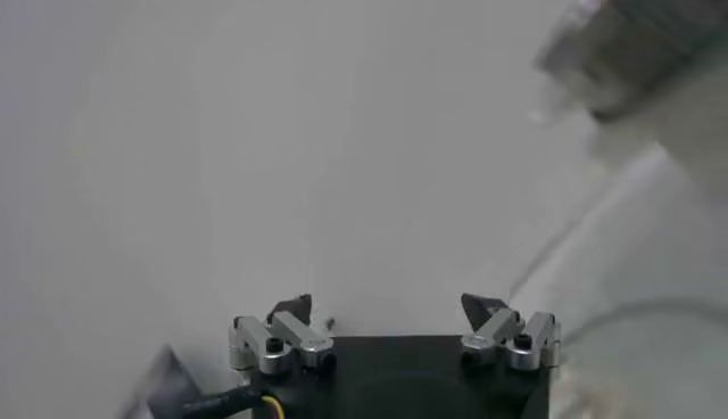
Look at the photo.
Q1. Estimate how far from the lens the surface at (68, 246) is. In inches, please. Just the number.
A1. 33.1

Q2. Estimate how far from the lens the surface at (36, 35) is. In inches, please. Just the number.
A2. 30.5

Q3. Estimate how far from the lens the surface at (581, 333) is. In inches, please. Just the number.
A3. 15.5

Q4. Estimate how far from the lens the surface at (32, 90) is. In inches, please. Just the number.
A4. 31.4

